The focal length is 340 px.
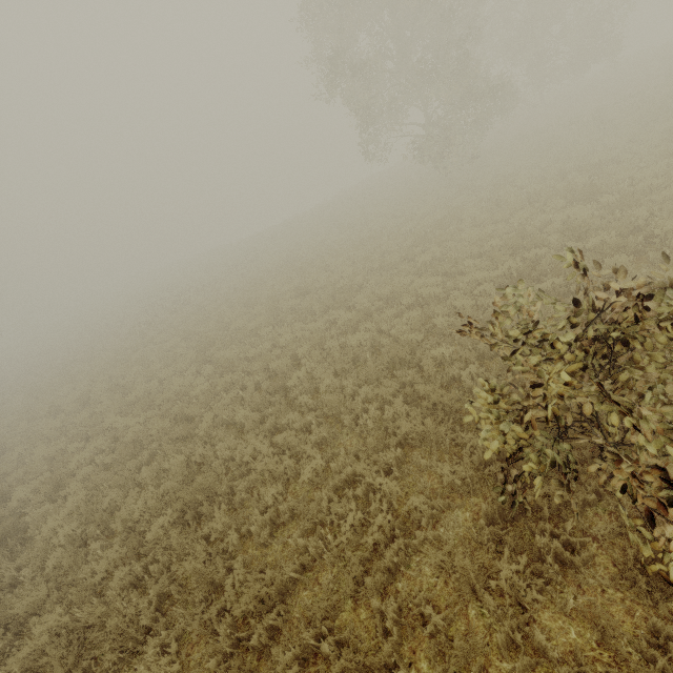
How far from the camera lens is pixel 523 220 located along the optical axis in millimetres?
11227

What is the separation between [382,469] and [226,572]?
2.91 m

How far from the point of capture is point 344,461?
5922 mm

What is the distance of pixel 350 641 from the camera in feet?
13.3

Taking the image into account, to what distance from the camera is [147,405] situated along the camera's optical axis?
1146cm

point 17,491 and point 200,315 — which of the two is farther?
point 200,315

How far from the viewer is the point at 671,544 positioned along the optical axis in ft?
9.05

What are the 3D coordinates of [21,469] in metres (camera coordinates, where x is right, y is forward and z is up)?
(-10.24, 10.94, -4.32)

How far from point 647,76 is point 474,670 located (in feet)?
113

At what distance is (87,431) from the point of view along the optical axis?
40.0 feet

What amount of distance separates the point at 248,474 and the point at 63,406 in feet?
44.5

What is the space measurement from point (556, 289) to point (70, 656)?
10929 millimetres

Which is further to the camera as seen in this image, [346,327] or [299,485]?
[346,327]

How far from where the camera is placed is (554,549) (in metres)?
3.73

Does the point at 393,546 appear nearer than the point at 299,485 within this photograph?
Yes

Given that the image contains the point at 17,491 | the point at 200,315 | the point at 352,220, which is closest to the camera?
the point at 17,491

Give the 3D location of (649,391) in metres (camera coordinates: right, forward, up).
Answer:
(2.65, 2.85, -0.47)

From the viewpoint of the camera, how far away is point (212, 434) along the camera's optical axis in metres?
8.41

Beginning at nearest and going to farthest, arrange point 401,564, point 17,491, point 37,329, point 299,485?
point 401,564, point 299,485, point 17,491, point 37,329

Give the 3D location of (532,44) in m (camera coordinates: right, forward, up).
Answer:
(13.87, 23.80, 20.64)

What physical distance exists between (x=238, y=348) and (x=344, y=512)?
27.4ft

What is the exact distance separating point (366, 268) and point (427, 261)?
112 inches

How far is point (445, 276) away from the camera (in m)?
11.0
